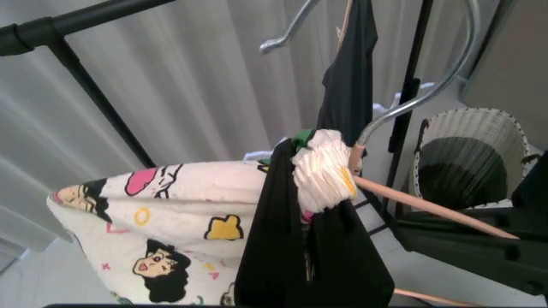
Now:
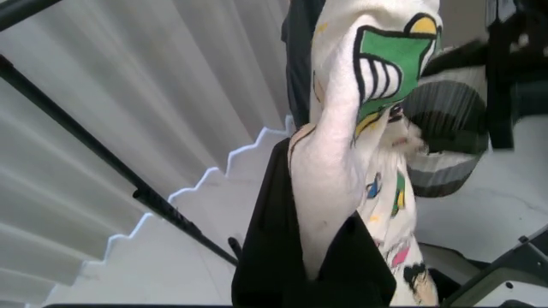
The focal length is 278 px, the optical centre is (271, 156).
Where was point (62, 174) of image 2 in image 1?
[88, 140]
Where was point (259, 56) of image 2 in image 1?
[297, 69]
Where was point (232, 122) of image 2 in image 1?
[256, 125]
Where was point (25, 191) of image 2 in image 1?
[53, 148]
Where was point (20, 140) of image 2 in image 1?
[60, 103]
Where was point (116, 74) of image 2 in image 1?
[159, 59]
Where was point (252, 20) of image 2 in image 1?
[298, 34]
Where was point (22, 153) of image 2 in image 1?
[59, 114]
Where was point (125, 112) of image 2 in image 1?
[159, 96]
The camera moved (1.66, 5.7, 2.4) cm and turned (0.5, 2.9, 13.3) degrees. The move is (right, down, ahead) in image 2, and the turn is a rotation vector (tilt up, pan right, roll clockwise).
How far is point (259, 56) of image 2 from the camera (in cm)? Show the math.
Match in image 1: (297, 69)
Lens distortion: small
Corrected for the turn = (297, 69) rotated by (-0.5, -2.9, -13.3) degrees = (263, 70)
Disparity in y = 70 - 56 = 14 px
Pixels from centre = 70 - 156 = -86 px
Depth = (focal length × move down - pixels from centre × move ahead) / disparity = (278 × 5.7 - (-86) × 2.4) / 14 = (1584.6 - (-206.4)) / 14 = 1791 / 14 = 127.9 cm
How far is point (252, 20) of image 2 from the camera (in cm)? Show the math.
Match in image 1: (298, 34)
Lens distortion: small
Corrected for the turn = (298, 34) rotated by (-0.5, -2.9, -13.3) degrees = (256, 36)
Disparity in y = 36 - 20 = 16 px
Pixels from centre = 36 - 156 = -120 px
Depth = (focal length × move down - pixels from centre × move ahead) / disparity = (278 × 5.7 - (-120) × 2.4) / 16 = (1584.6 - (-288)) / 16 = 1872.6 / 16 = 117.0 cm
